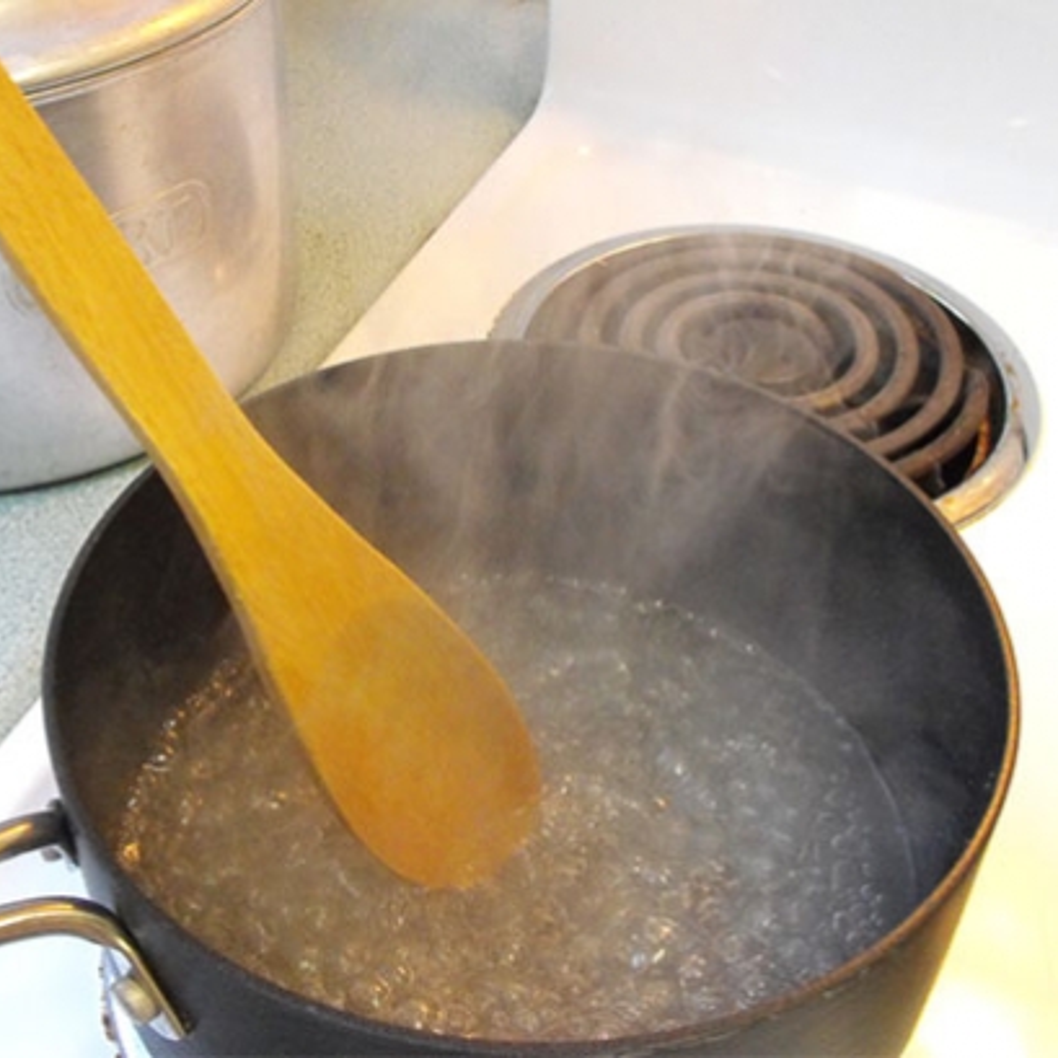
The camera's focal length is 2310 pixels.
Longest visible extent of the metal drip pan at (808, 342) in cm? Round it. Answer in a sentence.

That's around 18 cm.

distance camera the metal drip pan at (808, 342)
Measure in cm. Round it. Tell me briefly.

81 cm.

